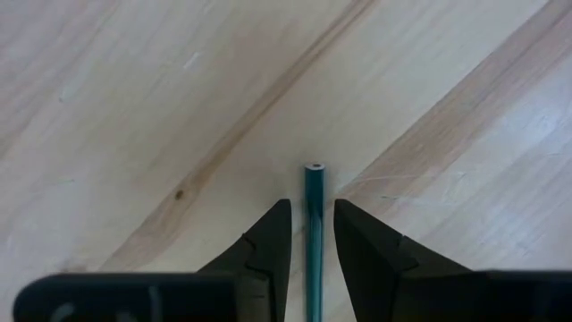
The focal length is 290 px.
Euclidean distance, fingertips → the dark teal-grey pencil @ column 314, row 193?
0.4 inches away.
